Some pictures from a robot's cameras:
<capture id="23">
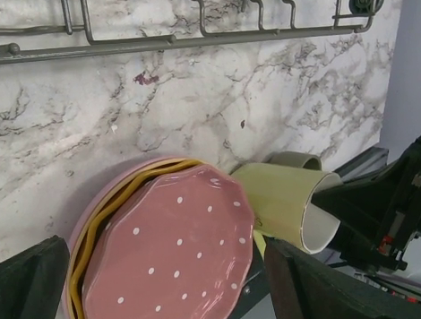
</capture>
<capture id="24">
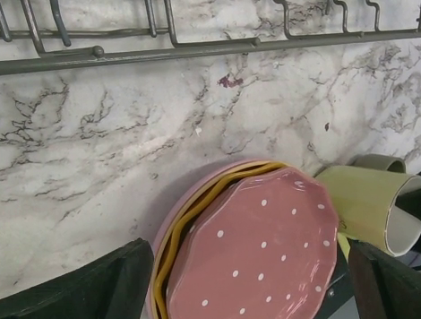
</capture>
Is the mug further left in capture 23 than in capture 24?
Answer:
yes
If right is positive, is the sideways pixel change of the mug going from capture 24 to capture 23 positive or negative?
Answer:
negative
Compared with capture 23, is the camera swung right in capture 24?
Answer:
no
